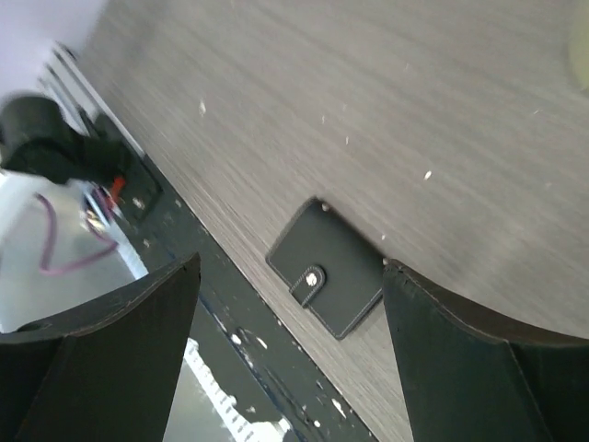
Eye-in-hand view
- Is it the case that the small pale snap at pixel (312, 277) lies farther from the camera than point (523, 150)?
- yes
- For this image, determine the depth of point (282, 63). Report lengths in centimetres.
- about 37.4 centimetres
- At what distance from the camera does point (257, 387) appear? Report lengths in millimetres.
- about 355 millimetres
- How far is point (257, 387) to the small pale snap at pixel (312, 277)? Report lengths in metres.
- about 0.132 metres
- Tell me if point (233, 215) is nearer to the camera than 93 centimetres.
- yes
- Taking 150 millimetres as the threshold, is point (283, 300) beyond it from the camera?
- yes
